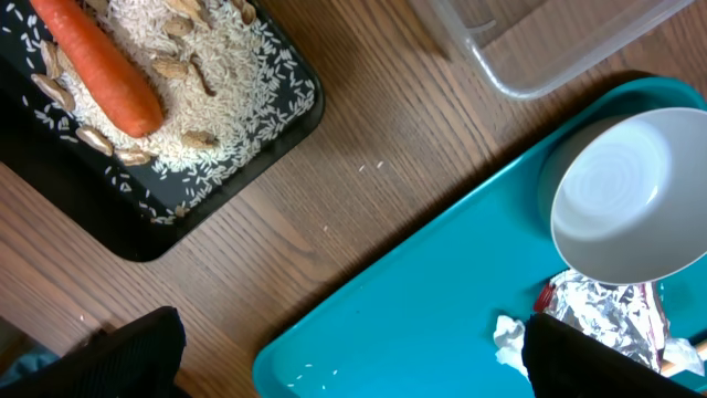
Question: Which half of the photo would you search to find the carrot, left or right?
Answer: left

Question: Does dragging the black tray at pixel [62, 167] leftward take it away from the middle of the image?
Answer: yes

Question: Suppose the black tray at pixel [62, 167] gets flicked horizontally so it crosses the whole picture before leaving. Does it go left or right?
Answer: right

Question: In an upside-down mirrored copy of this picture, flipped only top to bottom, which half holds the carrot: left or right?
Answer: left

